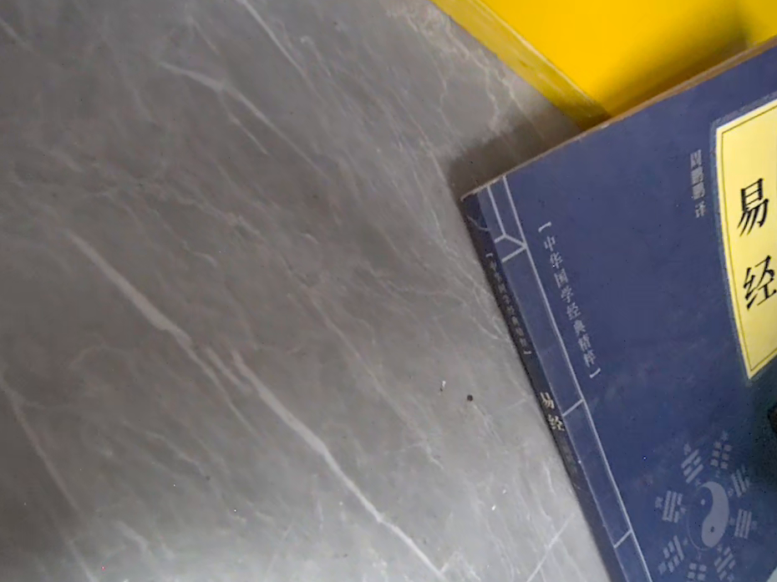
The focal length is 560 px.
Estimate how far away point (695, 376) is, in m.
0.200
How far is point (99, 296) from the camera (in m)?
0.122
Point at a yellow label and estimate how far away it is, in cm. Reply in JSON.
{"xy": [749, 143], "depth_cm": 19.0}
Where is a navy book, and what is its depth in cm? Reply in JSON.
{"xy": [643, 240], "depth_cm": 17.9}
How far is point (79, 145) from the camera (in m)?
0.120
